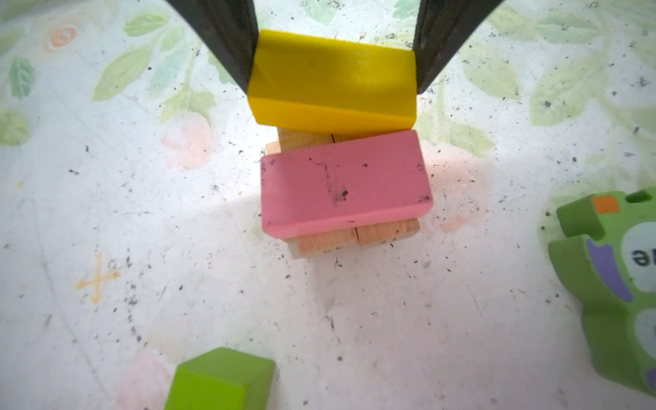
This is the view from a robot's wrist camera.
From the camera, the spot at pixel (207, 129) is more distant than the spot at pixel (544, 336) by 1.9 in.
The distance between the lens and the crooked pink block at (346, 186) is 3.2 in.
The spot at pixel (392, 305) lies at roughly 4.4 in from the camera.
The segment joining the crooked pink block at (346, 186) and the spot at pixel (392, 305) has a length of 2.5 in.
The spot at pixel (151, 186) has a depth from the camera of 5.6 in.
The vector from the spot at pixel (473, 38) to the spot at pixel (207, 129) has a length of 7.1 in.
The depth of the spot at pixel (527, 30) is 5.7 in.
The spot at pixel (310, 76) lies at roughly 3.2 in from the camera.
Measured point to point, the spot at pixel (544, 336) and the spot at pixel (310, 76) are 5.5 in apart.
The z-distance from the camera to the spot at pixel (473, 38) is 5.8 in.
